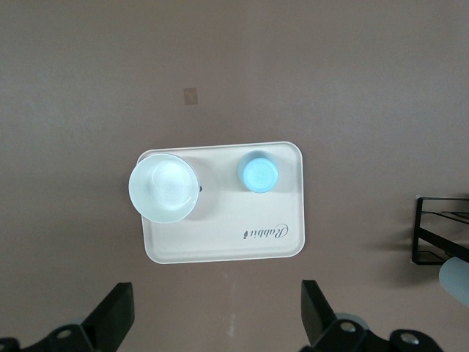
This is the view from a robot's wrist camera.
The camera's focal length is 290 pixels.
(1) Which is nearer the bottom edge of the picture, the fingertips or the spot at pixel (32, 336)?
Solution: The spot at pixel (32, 336) is closer to the bottom edge than the fingertips.
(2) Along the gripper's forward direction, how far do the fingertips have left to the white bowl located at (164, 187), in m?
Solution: About 0.353 metres along the axis.
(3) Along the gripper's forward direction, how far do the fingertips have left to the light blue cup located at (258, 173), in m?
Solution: About 0.264 metres along the axis.
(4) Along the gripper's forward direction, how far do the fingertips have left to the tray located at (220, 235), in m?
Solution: About 0.378 metres along the axis.
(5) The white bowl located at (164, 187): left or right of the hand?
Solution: Left.
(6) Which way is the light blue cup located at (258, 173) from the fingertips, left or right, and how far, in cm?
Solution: It's 4.2 centimetres to the right.
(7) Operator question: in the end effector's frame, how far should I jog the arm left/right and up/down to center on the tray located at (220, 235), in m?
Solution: Move 0.022 metres to the left and 0.079 metres down.
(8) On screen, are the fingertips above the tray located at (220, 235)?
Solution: No.
